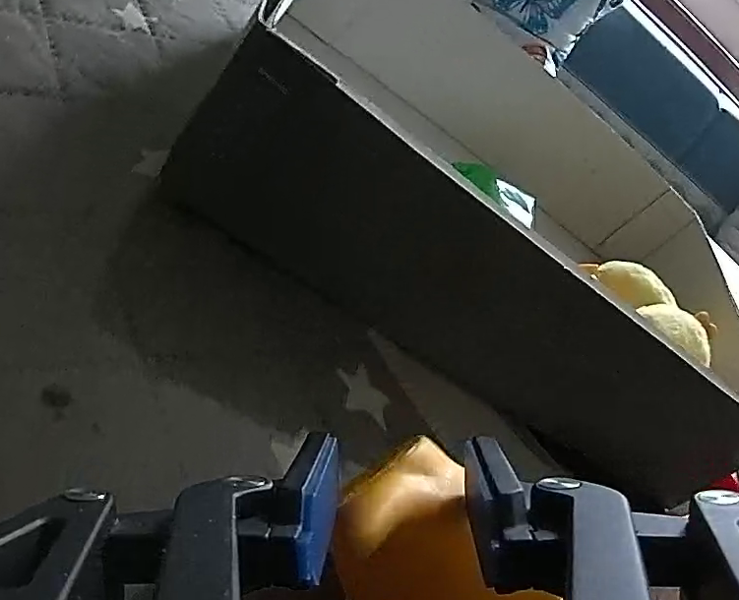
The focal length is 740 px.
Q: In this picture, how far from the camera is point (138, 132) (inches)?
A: 10.2 in
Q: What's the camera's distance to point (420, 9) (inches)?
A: 14.6 in
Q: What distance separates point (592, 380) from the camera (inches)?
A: 10.7 in
